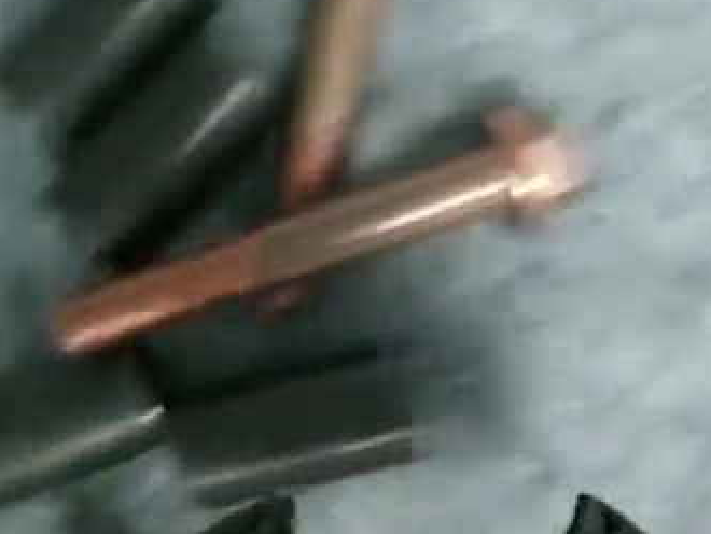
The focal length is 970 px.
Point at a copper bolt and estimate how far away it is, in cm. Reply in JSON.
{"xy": [526, 173], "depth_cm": 13.0}
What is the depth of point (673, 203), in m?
0.142
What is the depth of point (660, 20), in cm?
14.2
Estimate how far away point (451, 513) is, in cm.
14.5
